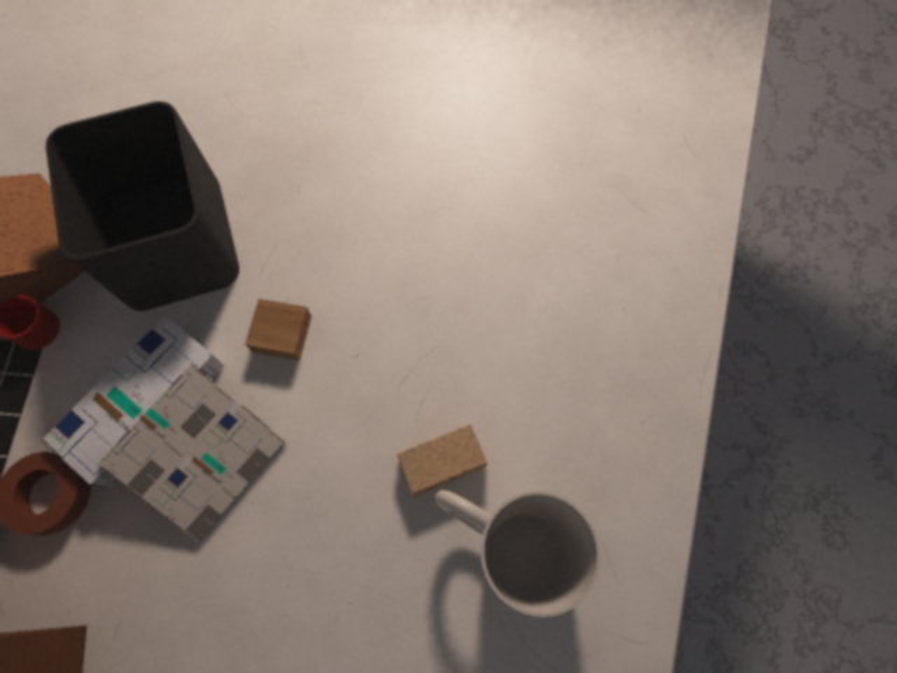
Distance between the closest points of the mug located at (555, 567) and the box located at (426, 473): 1.5 cm
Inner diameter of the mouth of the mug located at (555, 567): 6.7 cm
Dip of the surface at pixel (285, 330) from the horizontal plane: 0°
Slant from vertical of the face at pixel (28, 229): 51°
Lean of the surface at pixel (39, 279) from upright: 0°
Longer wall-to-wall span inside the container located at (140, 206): 11.0 cm
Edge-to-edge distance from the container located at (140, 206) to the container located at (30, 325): 5.2 cm
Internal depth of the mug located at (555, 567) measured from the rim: 8.4 cm
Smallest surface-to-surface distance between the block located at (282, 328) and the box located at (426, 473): 11.2 cm
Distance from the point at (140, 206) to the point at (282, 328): 18.2 cm
